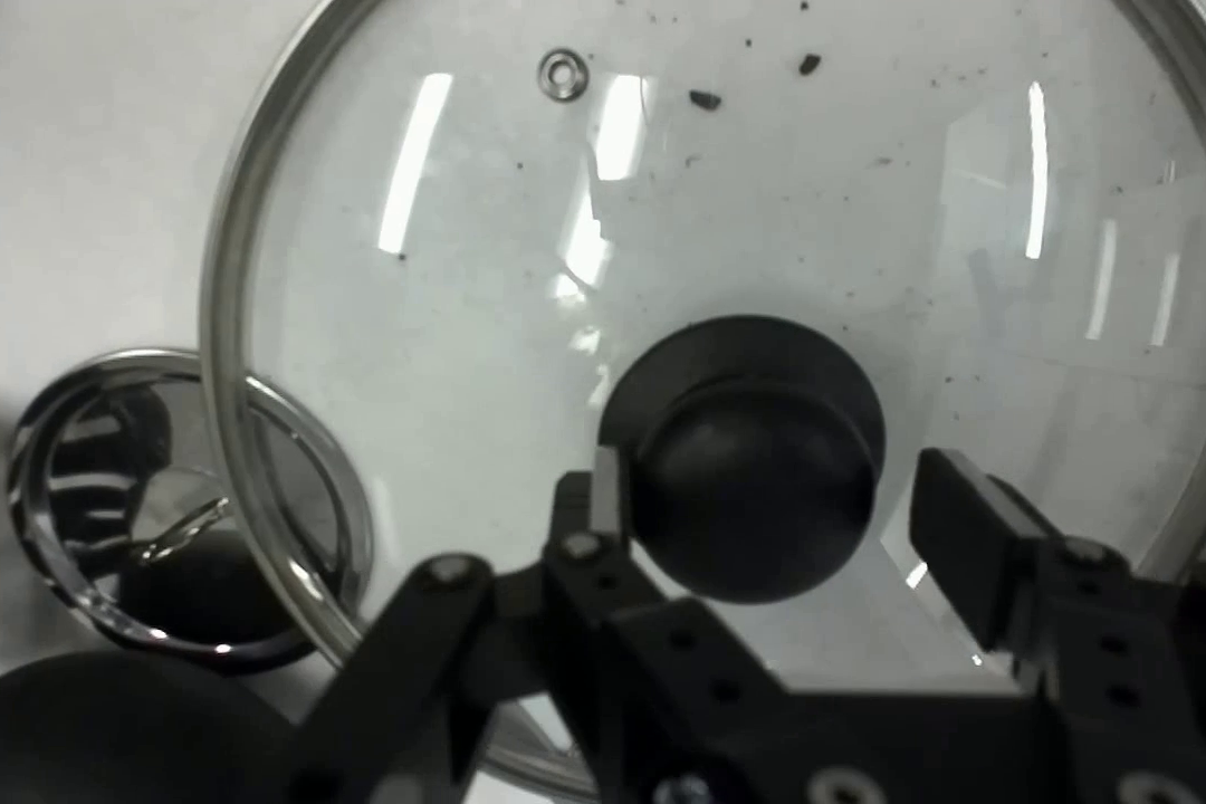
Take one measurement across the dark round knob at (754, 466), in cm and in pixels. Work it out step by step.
True size ≈ 4.6 cm
Opposite edges: (754, 380), (754, 602)
Size in the image = 602 − 380 = 222 px
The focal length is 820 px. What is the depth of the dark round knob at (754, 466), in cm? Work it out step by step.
Depth = focal length × true size / size in the image = 820 × 4.6 / 222 = 17.0 cm
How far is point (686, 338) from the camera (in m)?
0.188
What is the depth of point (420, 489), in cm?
22.4
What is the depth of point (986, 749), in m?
0.089
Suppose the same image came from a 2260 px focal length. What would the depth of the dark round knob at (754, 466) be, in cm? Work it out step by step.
Depth = focal length × true size / size in the image = 2260 × 4.6 / 222 = 46.8 cm
